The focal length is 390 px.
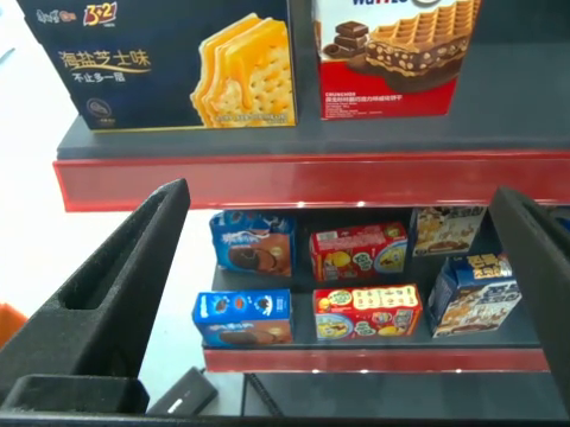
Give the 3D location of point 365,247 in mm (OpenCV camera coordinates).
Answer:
(117, 49, 560)

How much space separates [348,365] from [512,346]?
22.9 cm

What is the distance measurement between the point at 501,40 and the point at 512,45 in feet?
0.034

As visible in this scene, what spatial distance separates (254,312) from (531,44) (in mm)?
436

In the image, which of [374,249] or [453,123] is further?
[374,249]

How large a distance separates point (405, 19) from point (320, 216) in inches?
16.59

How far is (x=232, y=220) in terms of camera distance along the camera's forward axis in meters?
0.597

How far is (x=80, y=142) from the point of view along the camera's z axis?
0.272m

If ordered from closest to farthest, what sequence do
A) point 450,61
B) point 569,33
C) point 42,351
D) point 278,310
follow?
point 42,351
point 450,61
point 569,33
point 278,310

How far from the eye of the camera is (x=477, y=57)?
0.322 m

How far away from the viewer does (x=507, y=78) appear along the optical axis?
0.300 meters

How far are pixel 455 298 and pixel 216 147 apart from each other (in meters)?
0.364

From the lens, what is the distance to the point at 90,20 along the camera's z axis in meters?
0.225

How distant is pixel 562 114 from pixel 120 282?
1.025 ft

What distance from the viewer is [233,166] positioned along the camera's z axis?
0.258 m

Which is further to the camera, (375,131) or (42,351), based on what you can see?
(375,131)

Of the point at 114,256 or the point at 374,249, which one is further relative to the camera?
the point at 374,249

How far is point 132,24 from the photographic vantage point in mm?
225

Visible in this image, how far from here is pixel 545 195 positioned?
23.6cm

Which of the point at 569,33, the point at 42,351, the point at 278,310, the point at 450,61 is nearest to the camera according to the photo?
the point at 42,351

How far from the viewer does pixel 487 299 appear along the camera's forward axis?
47.3 centimetres

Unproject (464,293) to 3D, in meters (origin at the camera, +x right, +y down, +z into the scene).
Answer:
(0.222, 0.099, 0.463)

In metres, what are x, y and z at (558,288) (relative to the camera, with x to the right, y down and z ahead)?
(0.065, 0.018, 0.088)
